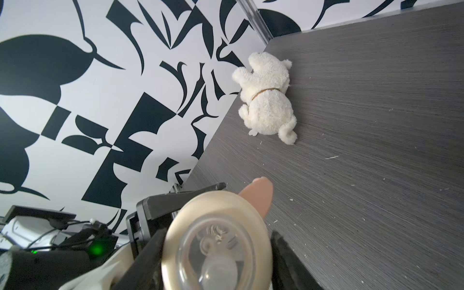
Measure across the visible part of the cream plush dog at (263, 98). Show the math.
True size ~ 22.7 cm
Edge pixels: (260, 53), (267, 134)
Apparent size = sqrt((267 - 260)**2 + (134 - 53)**2) = 81 px
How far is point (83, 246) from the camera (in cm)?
17.2
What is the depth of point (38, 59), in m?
0.42
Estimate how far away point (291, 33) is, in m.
0.59
